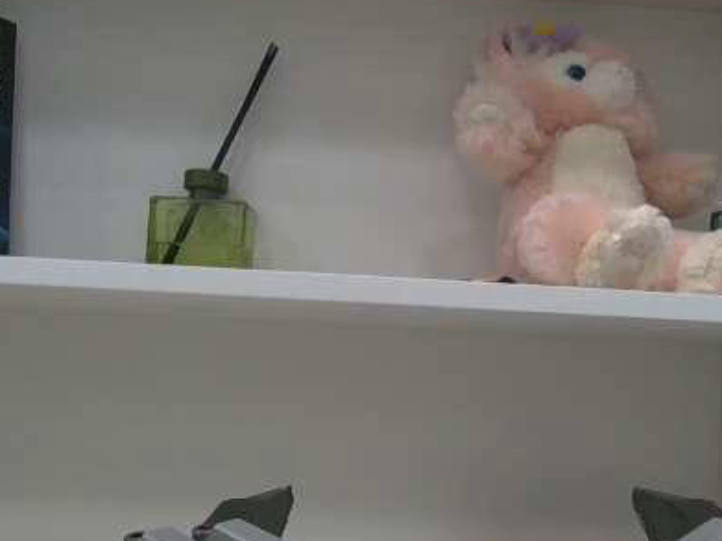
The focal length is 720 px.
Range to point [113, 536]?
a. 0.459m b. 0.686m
b

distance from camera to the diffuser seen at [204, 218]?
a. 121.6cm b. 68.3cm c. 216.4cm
b

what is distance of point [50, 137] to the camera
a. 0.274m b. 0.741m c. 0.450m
b

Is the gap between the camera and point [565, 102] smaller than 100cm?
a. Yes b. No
a

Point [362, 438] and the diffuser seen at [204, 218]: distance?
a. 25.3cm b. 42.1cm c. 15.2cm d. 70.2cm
a

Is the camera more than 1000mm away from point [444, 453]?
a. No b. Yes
a

